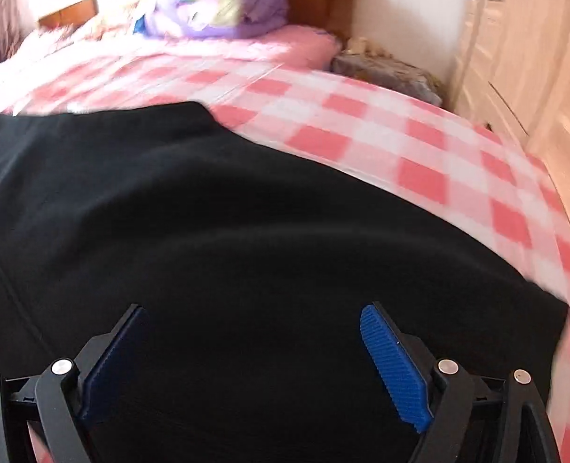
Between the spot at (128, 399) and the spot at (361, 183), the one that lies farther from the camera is the spot at (361, 183).
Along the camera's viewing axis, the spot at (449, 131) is three hundred forty-three millimetres out.
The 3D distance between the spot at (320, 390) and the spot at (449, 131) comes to three hundred sixty-nine millimetres.
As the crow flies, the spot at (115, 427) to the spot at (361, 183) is two hundred thirty-seven millimetres.
